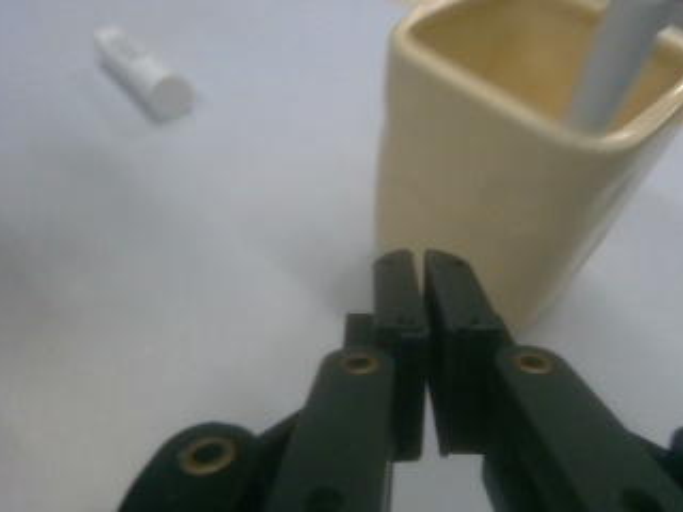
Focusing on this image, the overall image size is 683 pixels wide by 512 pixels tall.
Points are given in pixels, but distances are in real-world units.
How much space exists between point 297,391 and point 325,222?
3.55 inches

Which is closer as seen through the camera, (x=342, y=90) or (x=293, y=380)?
(x=293, y=380)

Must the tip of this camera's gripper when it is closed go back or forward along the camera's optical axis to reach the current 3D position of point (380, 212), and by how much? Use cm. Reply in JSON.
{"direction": "forward", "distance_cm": 8.2}

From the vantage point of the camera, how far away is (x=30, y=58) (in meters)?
0.33

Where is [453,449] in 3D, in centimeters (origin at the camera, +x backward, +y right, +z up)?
(-7.5, 1.9, -3.2)

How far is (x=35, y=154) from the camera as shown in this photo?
0.896 feet

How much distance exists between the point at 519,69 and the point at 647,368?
0.458 ft

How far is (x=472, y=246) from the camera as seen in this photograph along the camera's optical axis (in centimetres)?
15.7

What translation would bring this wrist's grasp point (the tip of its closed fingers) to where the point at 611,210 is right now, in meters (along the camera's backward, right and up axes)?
(-0.032, 0.070, 0.021)

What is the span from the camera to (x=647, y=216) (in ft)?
0.81

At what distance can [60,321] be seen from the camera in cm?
20.7

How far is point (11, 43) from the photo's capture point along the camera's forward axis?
344 millimetres

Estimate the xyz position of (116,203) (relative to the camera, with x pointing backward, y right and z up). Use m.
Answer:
(-0.250, -0.117, 0.027)

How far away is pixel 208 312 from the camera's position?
0.21m

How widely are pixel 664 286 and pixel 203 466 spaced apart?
23.9 centimetres

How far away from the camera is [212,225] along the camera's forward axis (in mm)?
241

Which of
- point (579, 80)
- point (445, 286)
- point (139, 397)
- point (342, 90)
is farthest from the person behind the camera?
point (342, 90)

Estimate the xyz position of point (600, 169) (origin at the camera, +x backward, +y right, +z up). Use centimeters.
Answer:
(-11.5, 6.7, 2.2)

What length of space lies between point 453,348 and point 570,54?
0.15 metres

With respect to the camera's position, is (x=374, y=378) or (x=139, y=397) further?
(x=139, y=397)

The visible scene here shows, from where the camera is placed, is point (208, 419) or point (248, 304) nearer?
point (208, 419)

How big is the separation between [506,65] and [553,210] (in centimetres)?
9.0

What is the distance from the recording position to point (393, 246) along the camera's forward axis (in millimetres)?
198

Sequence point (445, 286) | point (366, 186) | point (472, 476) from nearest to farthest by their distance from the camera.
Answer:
point (445, 286) → point (472, 476) → point (366, 186)

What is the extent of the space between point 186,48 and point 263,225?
18.7 centimetres

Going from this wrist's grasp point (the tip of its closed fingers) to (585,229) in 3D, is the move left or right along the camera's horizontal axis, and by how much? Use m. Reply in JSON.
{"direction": "right", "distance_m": 0.059}

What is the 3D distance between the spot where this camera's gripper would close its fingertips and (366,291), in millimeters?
105
